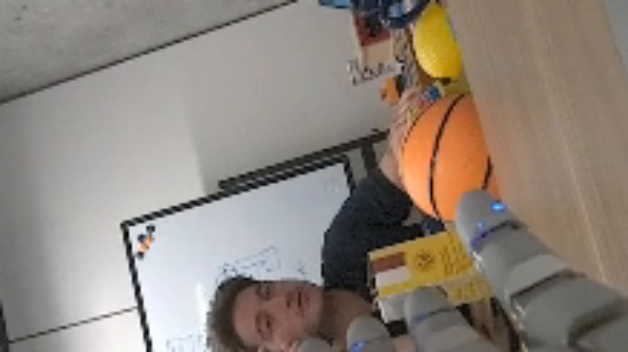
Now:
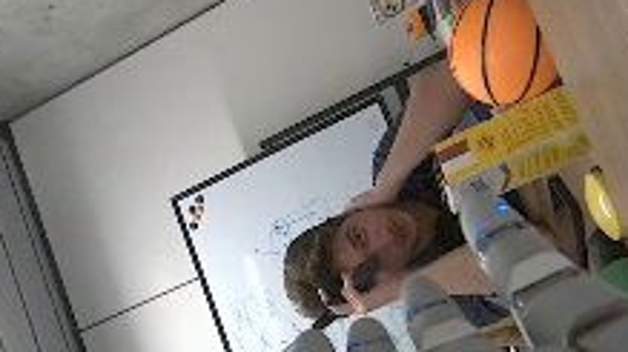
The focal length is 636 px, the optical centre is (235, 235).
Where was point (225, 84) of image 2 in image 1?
[194, 116]
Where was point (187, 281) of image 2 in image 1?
[126, 309]
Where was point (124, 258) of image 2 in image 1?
[67, 274]
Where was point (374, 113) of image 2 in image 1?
[337, 172]
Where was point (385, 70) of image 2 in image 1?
[354, 131]
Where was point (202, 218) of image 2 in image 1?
[150, 248]
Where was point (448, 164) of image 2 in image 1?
[382, 276]
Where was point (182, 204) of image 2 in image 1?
[132, 231]
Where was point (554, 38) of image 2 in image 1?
[503, 175]
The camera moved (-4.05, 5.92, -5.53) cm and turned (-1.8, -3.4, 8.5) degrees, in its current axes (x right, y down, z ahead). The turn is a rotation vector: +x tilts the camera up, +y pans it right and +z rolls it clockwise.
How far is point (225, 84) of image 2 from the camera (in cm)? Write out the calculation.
Same point in image 1: (194, 116)
Lens distortion: small, but non-square pixels can throw off triangulation
Estimated depth ≈ 245.3 cm
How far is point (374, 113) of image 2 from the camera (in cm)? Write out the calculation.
Same point in image 1: (337, 172)
Lens distortion: small, but non-square pixels can throw off triangulation
Estimated depth ≈ 195.7 cm
